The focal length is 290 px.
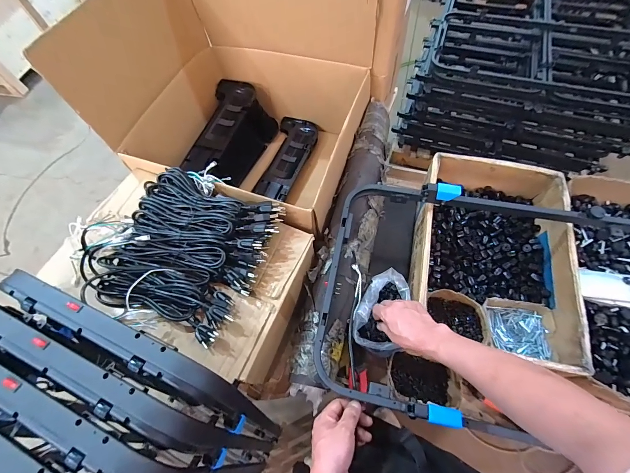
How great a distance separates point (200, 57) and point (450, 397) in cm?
124.6

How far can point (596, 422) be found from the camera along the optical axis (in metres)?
0.335

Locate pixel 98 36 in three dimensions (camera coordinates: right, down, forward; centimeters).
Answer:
(-49.7, -45.9, 67.7)

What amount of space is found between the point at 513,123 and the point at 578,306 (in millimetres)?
1229

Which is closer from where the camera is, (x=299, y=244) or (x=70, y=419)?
(x=70, y=419)

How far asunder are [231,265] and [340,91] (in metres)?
0.696

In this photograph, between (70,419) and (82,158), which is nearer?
(70,419)

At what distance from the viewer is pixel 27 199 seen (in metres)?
1.884

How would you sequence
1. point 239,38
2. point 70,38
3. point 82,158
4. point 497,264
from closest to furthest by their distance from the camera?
point 70,38
point 497,264
point 239,38
point 82,158

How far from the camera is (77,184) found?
2017mm

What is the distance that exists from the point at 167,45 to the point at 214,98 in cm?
23.8

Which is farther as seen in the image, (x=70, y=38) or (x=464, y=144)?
(x=464, y=144)

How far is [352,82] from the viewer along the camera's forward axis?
937mm

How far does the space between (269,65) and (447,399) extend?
44.64 inches

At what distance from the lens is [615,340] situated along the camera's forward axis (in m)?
0.710

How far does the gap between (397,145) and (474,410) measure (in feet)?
4.855

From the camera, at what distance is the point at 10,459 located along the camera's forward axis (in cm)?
39.8

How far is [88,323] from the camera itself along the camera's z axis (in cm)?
47.6

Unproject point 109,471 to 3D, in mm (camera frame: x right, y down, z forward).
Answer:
(-276, 315, 395)

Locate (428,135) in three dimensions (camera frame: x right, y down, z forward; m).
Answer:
(0.692, -0.614, 1.793)

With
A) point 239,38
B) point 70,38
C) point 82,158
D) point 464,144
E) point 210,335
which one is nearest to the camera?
point 210,335

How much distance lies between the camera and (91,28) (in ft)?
2.158

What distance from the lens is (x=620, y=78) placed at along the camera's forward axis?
5.587ft
